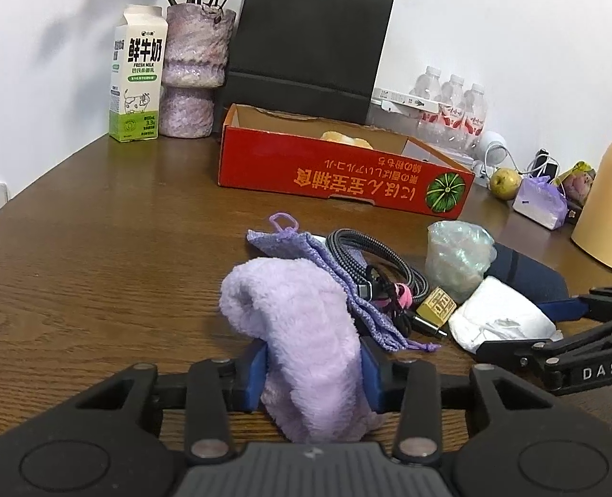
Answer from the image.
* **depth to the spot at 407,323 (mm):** 216
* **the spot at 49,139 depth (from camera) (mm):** 618
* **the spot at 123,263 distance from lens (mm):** 236
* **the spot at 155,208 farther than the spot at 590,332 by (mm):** 174
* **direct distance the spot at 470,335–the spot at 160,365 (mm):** 194
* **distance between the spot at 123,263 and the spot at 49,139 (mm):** 640
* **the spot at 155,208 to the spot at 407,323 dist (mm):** 250
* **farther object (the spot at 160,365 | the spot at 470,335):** spot at 470,335
